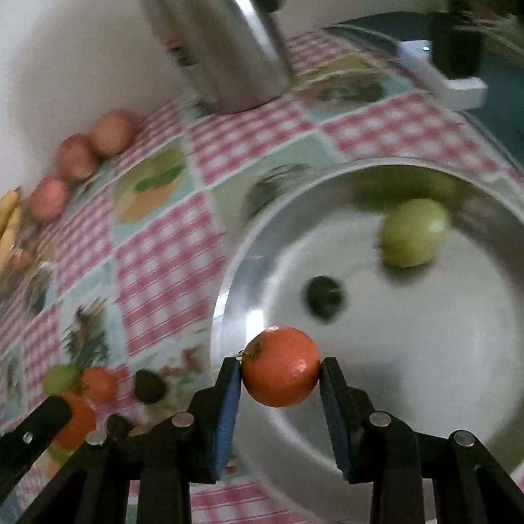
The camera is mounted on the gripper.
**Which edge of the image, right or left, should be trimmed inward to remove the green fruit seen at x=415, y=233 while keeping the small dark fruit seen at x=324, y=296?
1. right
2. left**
1

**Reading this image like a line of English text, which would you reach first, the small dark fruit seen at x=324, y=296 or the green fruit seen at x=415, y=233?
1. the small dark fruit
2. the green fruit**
1

